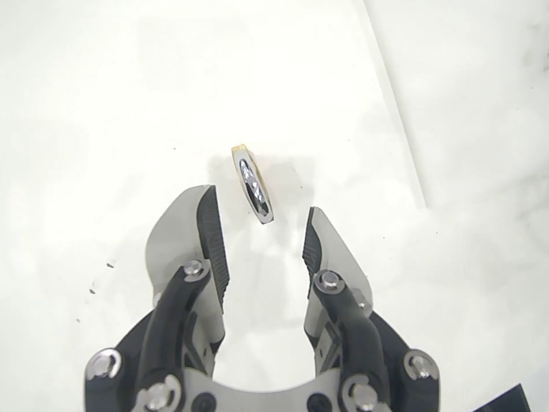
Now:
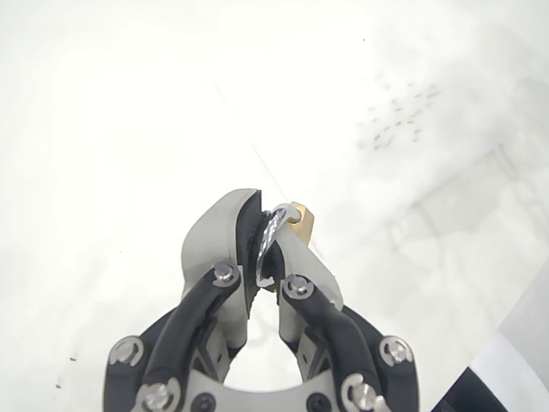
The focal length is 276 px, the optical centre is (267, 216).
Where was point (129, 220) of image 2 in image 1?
[188, 108]
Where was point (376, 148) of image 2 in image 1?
[546, 70]
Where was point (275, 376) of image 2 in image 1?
hidden
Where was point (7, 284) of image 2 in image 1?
[37, 167]
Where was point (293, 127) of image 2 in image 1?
[440, 8]
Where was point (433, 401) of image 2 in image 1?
[496, 391]
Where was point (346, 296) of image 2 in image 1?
[443, 260]
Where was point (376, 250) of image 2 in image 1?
[500, 211]
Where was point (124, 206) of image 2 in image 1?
[183, 88]
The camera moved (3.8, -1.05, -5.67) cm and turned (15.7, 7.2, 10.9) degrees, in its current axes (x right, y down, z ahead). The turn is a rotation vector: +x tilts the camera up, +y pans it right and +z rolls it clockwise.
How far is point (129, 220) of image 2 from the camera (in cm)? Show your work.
In image 1: (188, 108)
Lens distortion: small
Corrected for the turn = (188, 108) rotated by (-15.7, -7.2, -10.9) degrees = (143, 205)
Disparity in y = 205 − 220 = -15 px
Pixels from centre = 205 − 216 = -11 px
Depth = (focal length × move down − pixels from centre × move ahead) / disparity = (276 × (-1.05) − (-11) × (-5.67)) / (-15) = (-289.8 − 62.37) / (-15) = -352.17 / (-15) = 23.5 cm
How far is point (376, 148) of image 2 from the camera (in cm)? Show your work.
In image 1: (546, 70)
Lens distortion: too large to triangulate
Depth ≈ 27.2 cm
